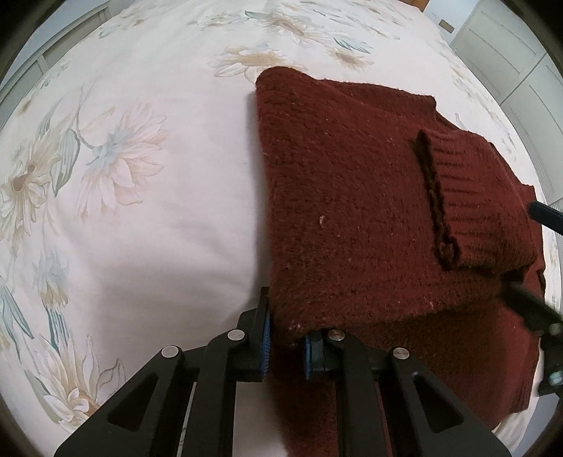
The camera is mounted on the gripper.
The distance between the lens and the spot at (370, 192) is 11 cm.
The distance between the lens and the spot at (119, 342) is 8 cm.
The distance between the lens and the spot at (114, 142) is 11 cm.
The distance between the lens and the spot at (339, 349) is 7 cm.
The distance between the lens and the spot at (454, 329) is 11 cm.
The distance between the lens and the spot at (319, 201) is 11 cm.
